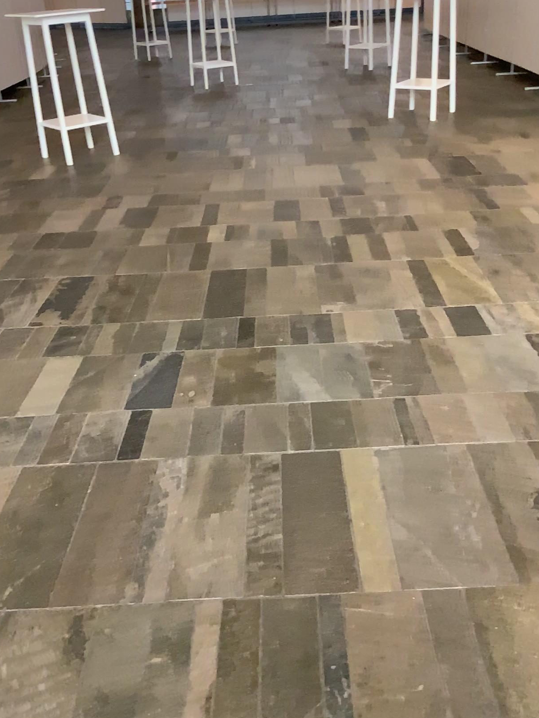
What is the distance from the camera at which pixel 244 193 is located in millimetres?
4961

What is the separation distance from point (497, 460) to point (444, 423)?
9.9 inches

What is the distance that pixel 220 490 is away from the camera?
2225 mm

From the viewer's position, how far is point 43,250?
4.27m

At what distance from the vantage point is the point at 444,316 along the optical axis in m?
3.17

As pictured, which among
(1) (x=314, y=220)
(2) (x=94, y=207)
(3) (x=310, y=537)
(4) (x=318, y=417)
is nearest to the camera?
(3) (x=310, y=537)

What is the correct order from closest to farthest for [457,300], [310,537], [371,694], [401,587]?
[371,694] < [401,587] < [310,537] < [457,300]

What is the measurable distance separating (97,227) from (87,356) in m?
1.76

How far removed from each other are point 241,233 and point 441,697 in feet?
10.3

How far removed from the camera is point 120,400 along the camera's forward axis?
2717 millimetres

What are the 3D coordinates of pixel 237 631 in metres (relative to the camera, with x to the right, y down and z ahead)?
(-0.08, 0.67, 1.76)

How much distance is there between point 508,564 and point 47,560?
1.26m

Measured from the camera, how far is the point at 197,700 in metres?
1.60

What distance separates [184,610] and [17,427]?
112 centimetres

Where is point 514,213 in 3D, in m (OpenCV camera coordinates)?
(1.51, -0.90, 4.32)

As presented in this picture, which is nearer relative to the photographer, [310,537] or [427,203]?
[310,537]

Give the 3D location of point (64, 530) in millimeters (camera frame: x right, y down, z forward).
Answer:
(-603, 504, 2111)

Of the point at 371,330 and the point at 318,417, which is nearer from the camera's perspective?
the point at 318,417

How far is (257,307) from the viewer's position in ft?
11.1

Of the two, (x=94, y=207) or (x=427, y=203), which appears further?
(x=94, y=207)

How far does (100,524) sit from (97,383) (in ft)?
2.74

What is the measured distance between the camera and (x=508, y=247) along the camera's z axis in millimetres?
3853

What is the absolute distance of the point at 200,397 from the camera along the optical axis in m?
2.70
